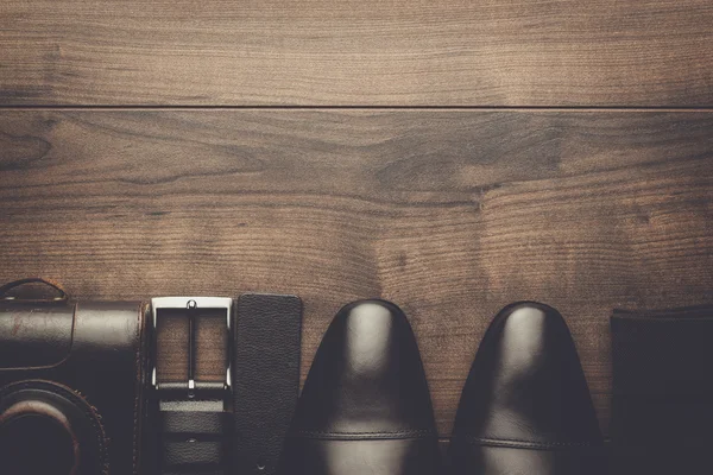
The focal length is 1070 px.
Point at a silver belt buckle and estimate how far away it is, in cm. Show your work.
Location: (191, 344)
Endpoints: (189, 297), (195, 398)
Size in the image = √((195 − 189)² + (398 − 297)²) = 101 px
True size ≈ 5.8 cm
Distance from the camera = focal length × true size ÷ size in the image = 1070 × 5.8 ÷ 101 = 61.4 cm
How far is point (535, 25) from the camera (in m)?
0.62
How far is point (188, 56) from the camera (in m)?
0.62
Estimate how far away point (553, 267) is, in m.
0.62
